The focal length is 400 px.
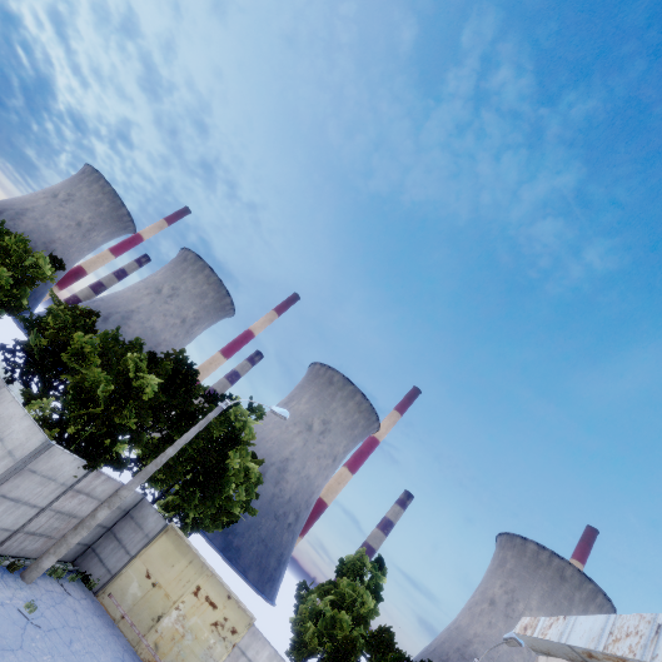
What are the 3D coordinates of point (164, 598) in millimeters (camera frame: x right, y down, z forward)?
(-7175, 11644, 17206)

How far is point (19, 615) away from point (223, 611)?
7.81 metres

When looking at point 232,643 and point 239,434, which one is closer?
point 232,643

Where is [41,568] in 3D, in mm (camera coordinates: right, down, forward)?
(-9931, 8236, 13796)

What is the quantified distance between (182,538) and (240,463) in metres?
17.4

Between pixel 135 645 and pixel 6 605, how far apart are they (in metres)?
6.73

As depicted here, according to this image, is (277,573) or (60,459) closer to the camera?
(60,459)

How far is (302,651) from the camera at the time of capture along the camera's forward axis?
73.7 ft

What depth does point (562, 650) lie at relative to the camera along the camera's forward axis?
574 centimetres

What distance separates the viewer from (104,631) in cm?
1541

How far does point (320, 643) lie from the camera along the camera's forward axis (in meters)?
24.0

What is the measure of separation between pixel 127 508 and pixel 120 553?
1.87 m

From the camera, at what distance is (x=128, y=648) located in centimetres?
1587

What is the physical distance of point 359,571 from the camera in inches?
1175

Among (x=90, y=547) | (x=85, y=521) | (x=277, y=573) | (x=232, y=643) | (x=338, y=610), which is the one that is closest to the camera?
(x=85, y=521)

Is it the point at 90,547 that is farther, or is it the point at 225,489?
the point at 225,489

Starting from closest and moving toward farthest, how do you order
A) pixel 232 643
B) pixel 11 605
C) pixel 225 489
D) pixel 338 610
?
pixel 11 605
pixel 232 643
pixel 225 489
pixel 338 610

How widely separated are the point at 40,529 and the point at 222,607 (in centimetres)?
795

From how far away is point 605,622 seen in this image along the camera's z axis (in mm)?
5120

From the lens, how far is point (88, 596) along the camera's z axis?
16.6 m

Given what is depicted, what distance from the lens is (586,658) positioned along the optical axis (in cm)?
532

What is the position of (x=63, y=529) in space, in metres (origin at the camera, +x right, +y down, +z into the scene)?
(-10.38, 7.79, 15.59)

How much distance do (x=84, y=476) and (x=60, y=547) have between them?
99.6 inches
